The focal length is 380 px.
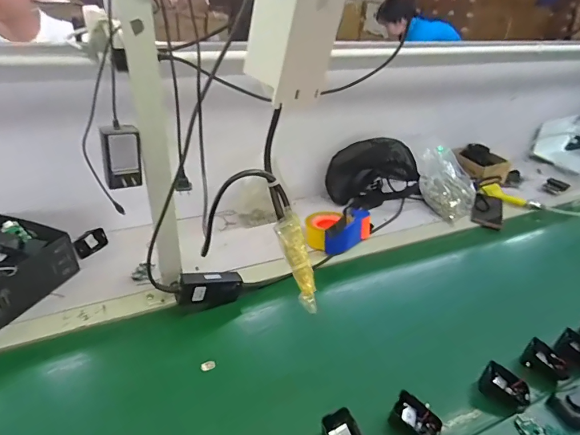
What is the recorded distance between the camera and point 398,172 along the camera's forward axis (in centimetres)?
105.8

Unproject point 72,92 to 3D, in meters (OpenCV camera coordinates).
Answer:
(-0.478, -0.274, 0.842)

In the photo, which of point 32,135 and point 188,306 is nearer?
point 188,306

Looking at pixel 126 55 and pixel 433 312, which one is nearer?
pixel 126 55

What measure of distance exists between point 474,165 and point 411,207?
1.007 ft

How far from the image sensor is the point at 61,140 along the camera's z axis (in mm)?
879

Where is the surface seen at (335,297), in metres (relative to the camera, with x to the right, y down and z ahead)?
(0.151, 0.267, 1.275)

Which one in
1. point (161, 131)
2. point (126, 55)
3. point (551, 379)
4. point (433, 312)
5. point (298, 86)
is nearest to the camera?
point (298, 86)

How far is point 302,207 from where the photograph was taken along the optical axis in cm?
105.1

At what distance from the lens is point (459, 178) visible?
3.497ft

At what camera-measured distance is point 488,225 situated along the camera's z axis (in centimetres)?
101.8

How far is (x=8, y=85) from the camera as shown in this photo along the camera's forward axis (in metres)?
0.796

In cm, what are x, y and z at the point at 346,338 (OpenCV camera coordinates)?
(19.4, 41.8, 132.2)

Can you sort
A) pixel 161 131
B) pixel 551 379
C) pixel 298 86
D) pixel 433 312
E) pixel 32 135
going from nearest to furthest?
1. pixel 298 86
2. pixel 161 131
3. pixel 551 379
4. pixel 32 135
5. pixel 433 312

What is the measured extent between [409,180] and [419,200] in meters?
0.068

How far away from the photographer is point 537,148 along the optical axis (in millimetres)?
1545

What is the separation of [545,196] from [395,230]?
59.6 cm

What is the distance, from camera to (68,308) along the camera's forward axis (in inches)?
26.98

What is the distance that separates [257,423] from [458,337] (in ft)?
2.659

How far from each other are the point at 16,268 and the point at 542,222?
1.339 m

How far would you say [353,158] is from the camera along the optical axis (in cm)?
103.7

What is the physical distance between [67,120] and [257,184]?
1.473ft

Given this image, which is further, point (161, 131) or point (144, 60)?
point (161, 131)
